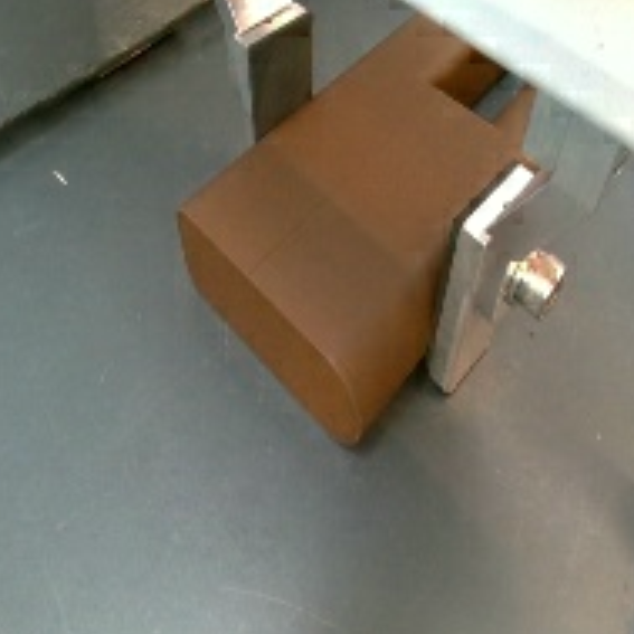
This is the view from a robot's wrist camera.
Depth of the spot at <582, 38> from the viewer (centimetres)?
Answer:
6.5 centimetres.
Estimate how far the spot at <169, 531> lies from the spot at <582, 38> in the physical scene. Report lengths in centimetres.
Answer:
10.3 centimetres.
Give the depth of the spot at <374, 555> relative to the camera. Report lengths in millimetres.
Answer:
113 millimetres.
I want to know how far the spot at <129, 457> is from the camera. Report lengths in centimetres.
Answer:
12.4 centimetres.
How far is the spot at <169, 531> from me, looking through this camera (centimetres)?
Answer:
11.6 centimetres.
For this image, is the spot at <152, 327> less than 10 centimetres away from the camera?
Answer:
No.
